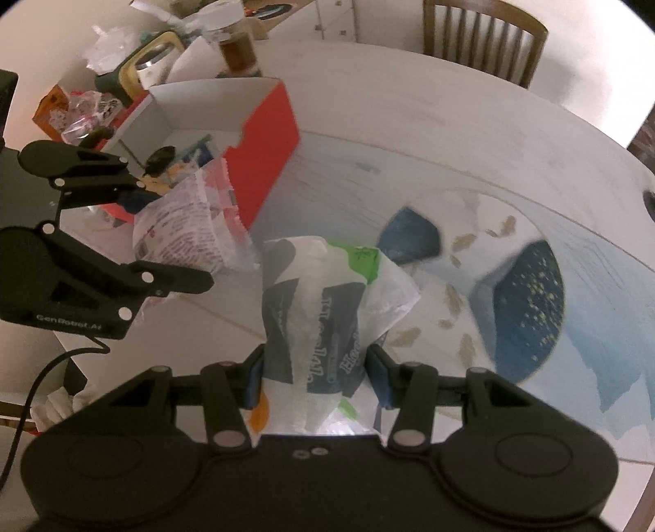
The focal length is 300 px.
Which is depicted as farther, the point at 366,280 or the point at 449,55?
the point at 449,55

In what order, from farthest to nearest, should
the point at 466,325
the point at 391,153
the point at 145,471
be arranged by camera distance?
1. the point at 391,153
2. the point at 466,325
3. the point at 145,471

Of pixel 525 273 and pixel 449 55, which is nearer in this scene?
pixel 525 273

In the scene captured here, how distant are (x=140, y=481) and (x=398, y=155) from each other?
1.332ft

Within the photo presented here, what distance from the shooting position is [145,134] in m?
0.413

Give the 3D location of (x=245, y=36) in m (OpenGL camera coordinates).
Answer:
(-0.117, 0.365, -0.352)

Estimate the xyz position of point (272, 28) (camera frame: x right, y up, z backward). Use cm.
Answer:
(-12.1, 59.9, -55.8)

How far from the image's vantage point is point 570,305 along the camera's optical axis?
10.63 inches

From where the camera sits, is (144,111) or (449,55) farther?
(449,55)

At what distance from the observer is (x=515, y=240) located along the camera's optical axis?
0.308m

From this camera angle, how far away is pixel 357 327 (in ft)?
0.373

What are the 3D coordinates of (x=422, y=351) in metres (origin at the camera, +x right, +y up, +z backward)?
(0.098, -0.074, -0.285)

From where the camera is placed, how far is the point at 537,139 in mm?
362

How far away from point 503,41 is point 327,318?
118.1 cm

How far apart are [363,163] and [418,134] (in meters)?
0.097

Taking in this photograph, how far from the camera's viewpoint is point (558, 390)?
24.9cm

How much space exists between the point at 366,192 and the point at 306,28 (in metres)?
0.690

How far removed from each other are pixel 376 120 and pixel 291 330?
15.36 inches

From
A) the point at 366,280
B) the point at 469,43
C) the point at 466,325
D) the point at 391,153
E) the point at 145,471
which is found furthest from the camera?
the point at 469,43

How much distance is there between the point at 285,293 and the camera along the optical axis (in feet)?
0.363

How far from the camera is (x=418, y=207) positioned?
13.38 inches

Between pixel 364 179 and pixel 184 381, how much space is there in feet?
1.088

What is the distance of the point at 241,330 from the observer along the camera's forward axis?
1.035ft
